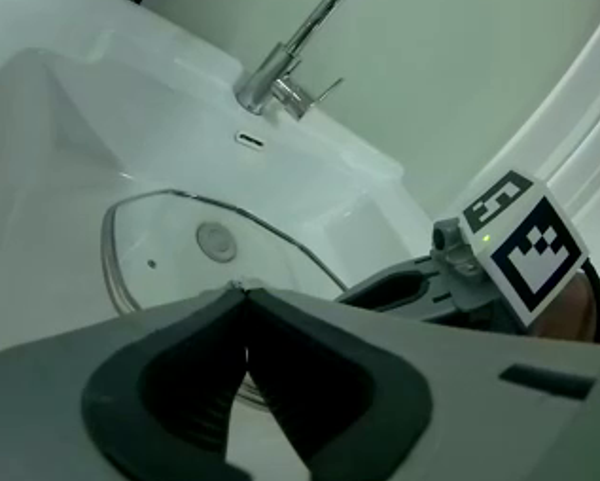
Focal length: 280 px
Camera-to-lid at [180, 237] range? No need to be exact.
352 mm
What's the depth to the spot at pixel [69, 184]? No need to be exact.
248 mm
For this image, determine the depth of the spot at pixel [197, 133]. No need to be exact.
334 mm
Depth to the spot at pixel [192, 158], please. No need to be exact.
355 mm
please estimate depth for the spot at pixel [345, 71]
No need to be exact.
600 mm
The spot at pixel [277, 275] closer than 900 mm to the lens?
Yes
How much distance separates the camera from the spot at pixel [371, 135]? No need to be exact.
802 mm
distance from the spot at pixel [247, 91] to the lid at [180, 237]? No need to be exact.
232 mm
